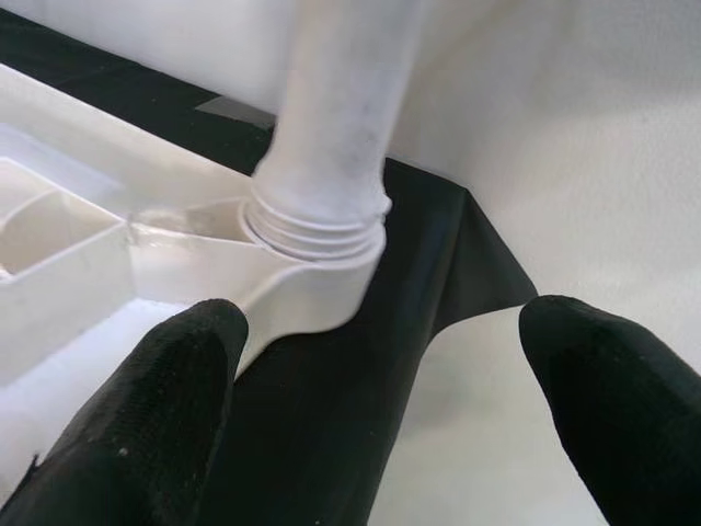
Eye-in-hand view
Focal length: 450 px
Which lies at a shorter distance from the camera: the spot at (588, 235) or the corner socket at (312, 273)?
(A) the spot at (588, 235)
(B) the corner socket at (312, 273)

(B) the corner socket at (312, 273)

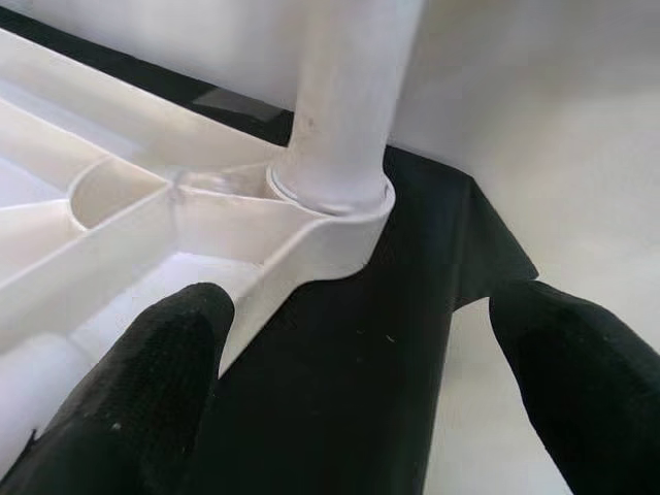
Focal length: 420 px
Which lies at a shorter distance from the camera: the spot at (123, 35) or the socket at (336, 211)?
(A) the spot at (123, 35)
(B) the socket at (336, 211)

(B) the socket at (336, 211)

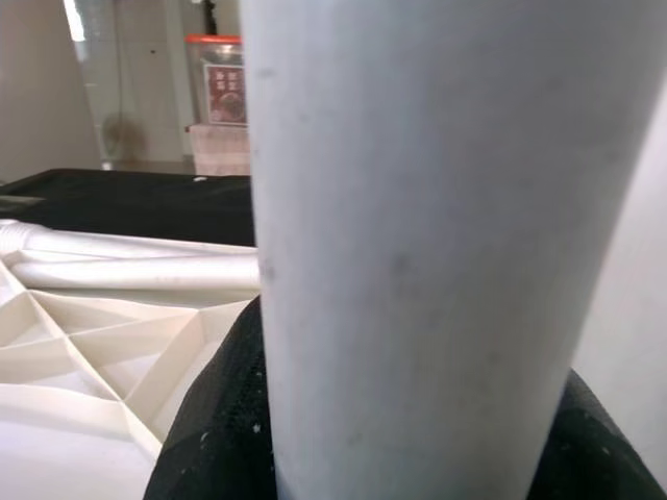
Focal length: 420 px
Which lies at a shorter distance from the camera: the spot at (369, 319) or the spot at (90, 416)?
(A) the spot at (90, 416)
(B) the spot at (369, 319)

(B) the spot at (369, 319)

